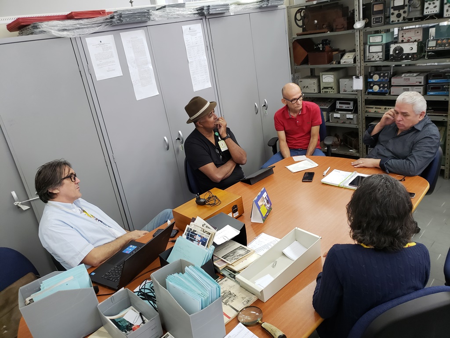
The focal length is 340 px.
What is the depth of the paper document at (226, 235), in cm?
165.0
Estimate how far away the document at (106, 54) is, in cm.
253.3
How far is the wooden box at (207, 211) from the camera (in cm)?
212.3
